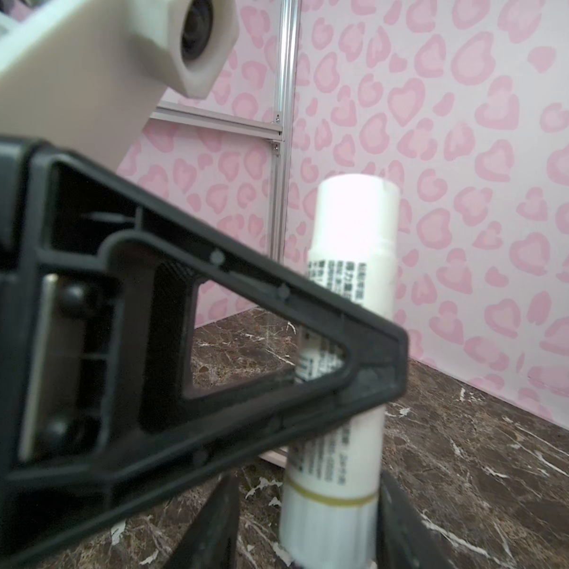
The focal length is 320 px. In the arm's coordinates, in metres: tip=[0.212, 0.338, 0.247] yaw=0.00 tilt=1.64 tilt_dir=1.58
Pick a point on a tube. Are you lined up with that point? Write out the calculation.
Tube: at (327, 526)
Going straight down, the gripper lands at: (300, 467)
Gap right in the picture ≈ 0.005 m
Gap up in the picture ≈ -0.019 m
Picture right, in the arm's axes = (cos(yaw), sin(yaw)) = (cos(0.00), sin(0.00)) = (1.000, 0.000)
Picture up, in the arm's axes = (-sin(yaw), cos(yaw)) = (0.000, 1.000)
Move = gap right × picture right + gap up × picture up = 0.005 × (1.000, 0.000) + (-0.019) × (0.000, 1.000) = (0.005, -0.019) m
New position = tip + move = (0.212, 0.338) + (0.005, -0.019) = (0.217, 0.319) m
Length of the move = √(0.005² + (-0.019)²) = 0.01965 m
Lined up (within 0.02 m)? 0.01965 < 0.02, so yes
